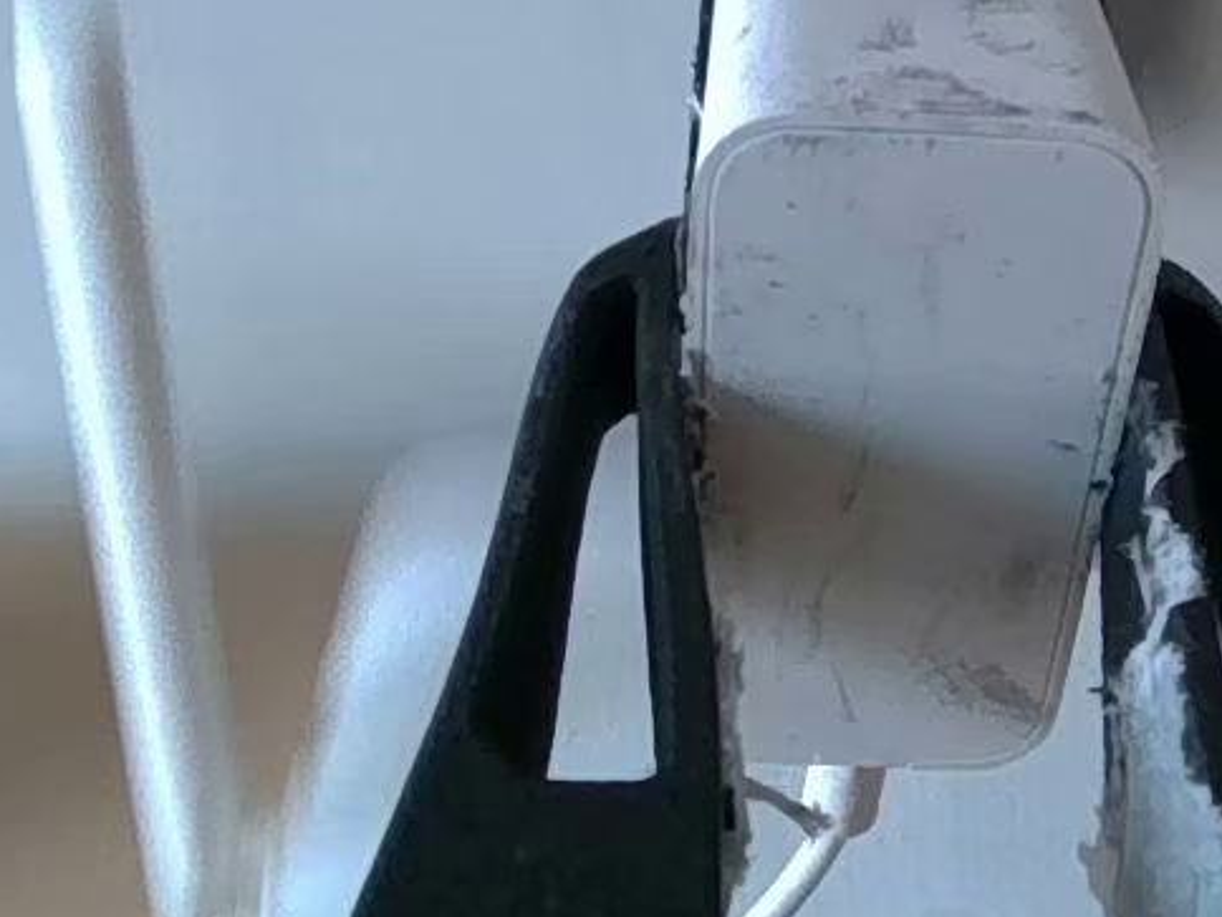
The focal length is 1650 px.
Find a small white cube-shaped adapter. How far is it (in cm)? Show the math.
Location: (927, 170)
Endpoints: (688, 308), (1144, 320)
Apparent span = √((1144 − 688)² + (320 − 308)²) = 456 px
True span ≈ 3.1 cm
Distance from the camera = focal length × true span / apparent span = 1650 × 3.1 / 456 = 11.2 cm
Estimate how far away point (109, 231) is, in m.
0.339
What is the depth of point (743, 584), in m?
0.122
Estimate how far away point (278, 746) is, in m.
0.357
